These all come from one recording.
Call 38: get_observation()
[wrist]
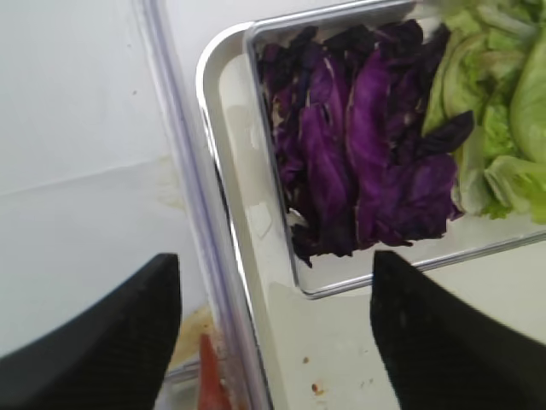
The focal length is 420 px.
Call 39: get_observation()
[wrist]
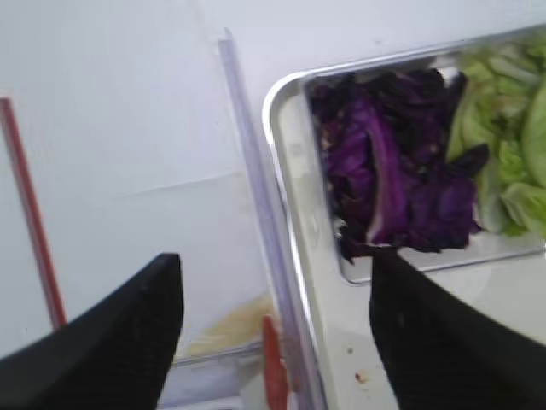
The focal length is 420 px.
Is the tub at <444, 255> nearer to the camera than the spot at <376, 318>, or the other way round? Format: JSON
{"answer": "spot at <376, 318>"}
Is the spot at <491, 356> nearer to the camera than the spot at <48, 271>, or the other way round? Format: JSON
{"answer": "spot at <491, 356>"}
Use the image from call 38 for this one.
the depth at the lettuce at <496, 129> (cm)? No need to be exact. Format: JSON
{"answer_cm": 24}
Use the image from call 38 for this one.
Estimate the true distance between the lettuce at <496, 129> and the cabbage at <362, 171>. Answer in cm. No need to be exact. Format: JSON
{"answer_cm": 9}
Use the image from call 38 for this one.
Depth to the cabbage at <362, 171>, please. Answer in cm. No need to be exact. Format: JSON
{"answer_cm": 21}
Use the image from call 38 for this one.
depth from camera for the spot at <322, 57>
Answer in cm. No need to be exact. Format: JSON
{"answer_cm": 21}
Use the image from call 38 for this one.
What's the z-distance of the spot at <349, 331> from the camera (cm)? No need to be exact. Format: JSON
{"answer_cm": 27}
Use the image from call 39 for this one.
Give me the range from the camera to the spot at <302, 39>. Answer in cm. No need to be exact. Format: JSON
{"answer_cm": 30}
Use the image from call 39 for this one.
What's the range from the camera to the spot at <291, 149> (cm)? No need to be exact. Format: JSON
{"answer_cm": 30}
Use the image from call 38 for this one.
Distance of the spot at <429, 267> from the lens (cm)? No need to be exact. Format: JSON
{"answer_cm": 27}
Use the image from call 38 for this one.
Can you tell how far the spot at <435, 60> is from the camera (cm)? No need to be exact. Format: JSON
{"answer_cm": 23}
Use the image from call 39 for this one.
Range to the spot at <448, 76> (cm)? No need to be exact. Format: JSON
{"answer_cm": 29}
